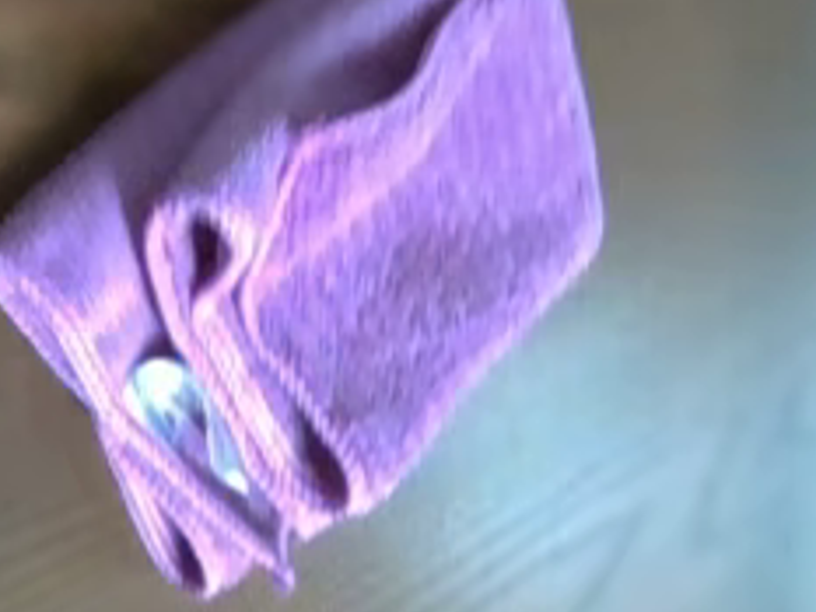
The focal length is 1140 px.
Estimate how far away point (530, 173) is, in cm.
27.5
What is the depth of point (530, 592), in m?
0.36
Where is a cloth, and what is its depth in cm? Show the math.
Location: (316, 229)
Opposite edges: (193, 55), (464, 394)
Apparent span = √((464 - 193)² + (394 - 55)²) = 434 px
Actual span ≈ 9.1 cm
Distance = focal length · actual span / apparent span = 1140 · 9.1 / 434 = 23.9 cm
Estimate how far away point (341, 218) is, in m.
0.23
